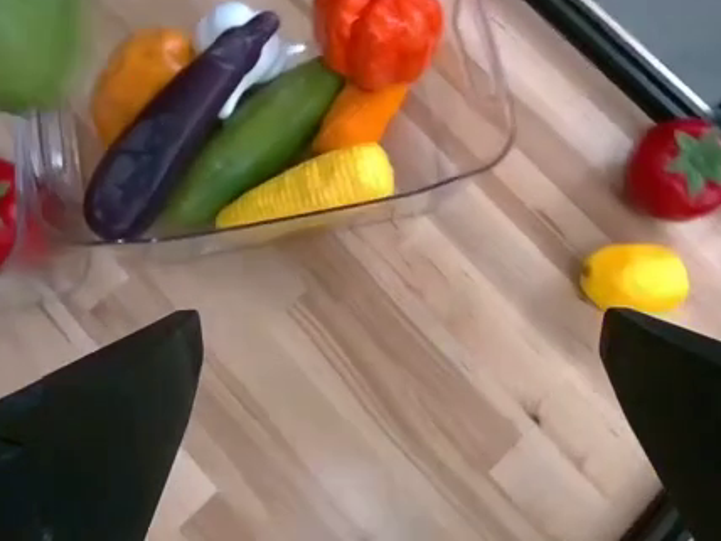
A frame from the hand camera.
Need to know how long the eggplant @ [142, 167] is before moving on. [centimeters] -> 14.4
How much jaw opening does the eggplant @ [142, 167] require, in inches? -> 1.5
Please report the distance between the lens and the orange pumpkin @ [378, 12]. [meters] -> 0.320
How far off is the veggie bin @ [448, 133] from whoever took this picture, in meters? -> 0.405
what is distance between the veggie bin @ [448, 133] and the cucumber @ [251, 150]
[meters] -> 0.148
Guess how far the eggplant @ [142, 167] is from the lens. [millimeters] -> 305
